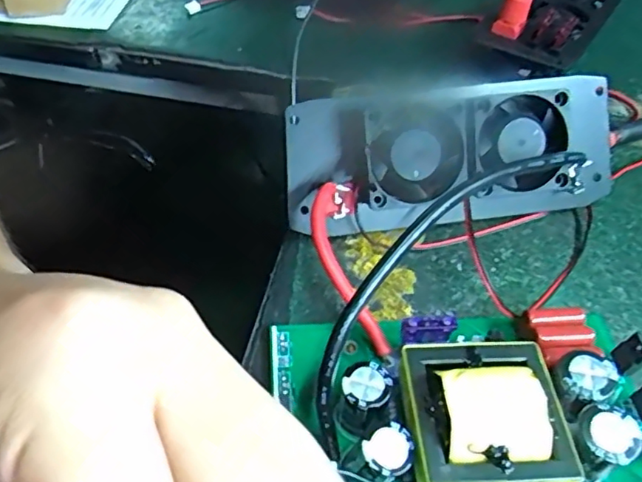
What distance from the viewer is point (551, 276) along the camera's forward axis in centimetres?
25.3

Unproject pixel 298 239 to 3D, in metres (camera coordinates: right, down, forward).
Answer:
(-0.010, -0.001, 0.257)

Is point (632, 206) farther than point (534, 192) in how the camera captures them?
Yes

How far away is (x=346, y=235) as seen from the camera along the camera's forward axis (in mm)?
256

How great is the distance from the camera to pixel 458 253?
0.850ft

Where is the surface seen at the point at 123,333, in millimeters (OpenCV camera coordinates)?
(-35, 16, 103)

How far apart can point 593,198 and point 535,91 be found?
0.063m

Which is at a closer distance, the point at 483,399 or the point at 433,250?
the point at 483,399

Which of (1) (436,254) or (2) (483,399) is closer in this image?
(2) (483,399)

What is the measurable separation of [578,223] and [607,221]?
13mm

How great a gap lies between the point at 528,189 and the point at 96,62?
277mm

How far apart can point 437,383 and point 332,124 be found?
11.2cm

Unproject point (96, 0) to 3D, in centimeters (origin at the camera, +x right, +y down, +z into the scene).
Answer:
(-15.4, -16.5, 39.8)

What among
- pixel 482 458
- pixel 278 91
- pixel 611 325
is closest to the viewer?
pixel 482 458

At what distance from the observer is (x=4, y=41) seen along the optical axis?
1.232 feet

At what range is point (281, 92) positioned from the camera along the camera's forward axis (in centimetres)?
37.0

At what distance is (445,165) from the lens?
23.4 cm

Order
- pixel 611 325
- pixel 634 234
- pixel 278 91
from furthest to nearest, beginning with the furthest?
pixel 278 91, pixel 634 234, pixel 611 325

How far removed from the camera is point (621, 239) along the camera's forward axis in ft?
0.875

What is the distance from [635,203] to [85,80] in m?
0.356

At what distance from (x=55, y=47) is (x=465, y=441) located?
34.3 cm

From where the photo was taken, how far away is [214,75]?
368 mm

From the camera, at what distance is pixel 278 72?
0.349 metres
